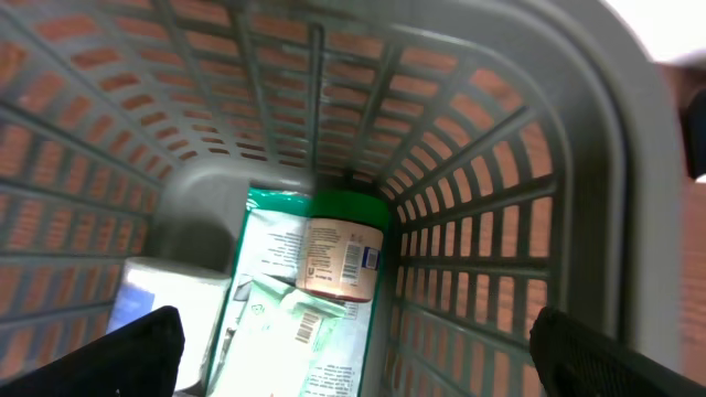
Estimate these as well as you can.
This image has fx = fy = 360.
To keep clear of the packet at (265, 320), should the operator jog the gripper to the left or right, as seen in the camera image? right
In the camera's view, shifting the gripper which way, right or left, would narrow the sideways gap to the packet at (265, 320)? left
